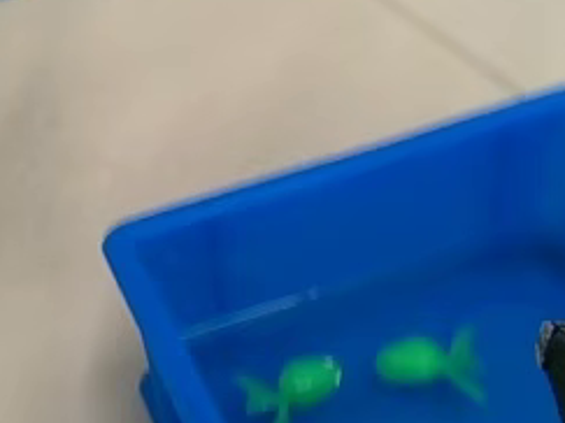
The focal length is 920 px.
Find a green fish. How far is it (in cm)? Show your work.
Pixel: (312, 377)
Edge pixels: (266, 412), (329, 357)
Span in the image = √((329 − 266)² + (412 − 357)²) = 84 px
True span ≈ 3.0 cm
Distance = focal length × true span ÷ span in the image = 920 × 3.0 ÷ 84 = 32.9 cm
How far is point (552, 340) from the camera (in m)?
0.099
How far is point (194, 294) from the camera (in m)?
0.338
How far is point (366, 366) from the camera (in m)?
0.328
